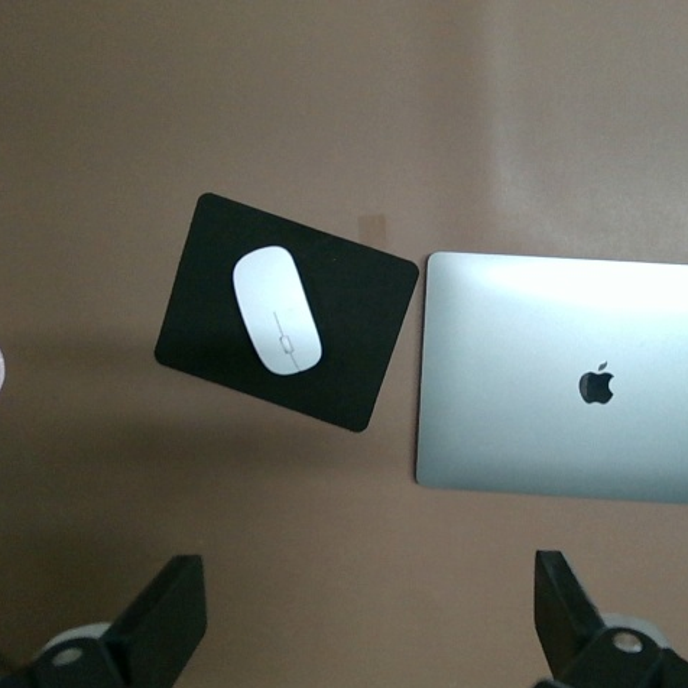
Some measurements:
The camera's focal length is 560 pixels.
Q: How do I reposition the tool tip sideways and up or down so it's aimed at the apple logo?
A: I'd say 17.4 cm right and 0.6 cm up.
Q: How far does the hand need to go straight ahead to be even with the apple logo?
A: About 32.9 cm along the axis.
